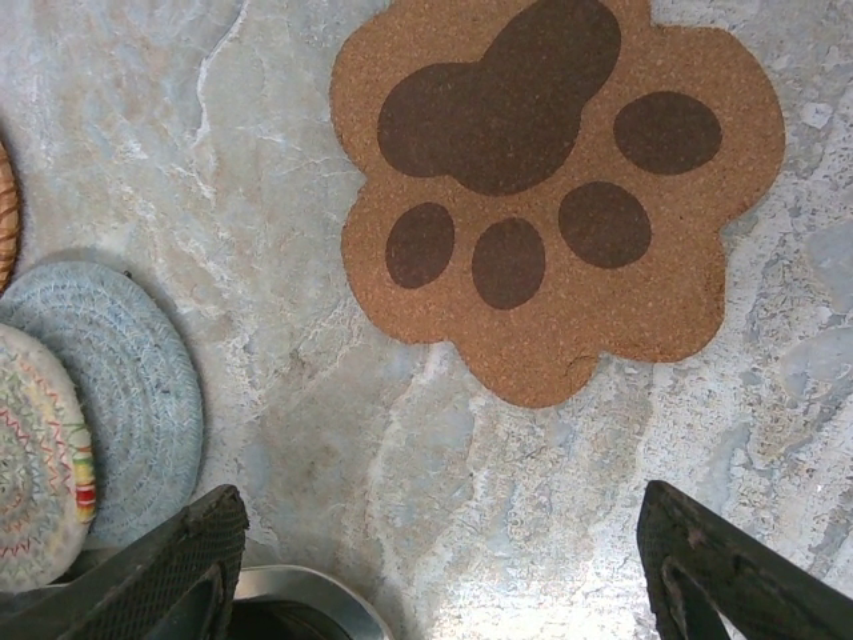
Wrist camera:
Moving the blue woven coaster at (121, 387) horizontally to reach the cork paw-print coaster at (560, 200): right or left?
right

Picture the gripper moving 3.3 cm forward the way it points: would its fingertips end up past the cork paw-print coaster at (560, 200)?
no

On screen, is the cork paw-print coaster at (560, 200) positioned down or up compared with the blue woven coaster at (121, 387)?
up

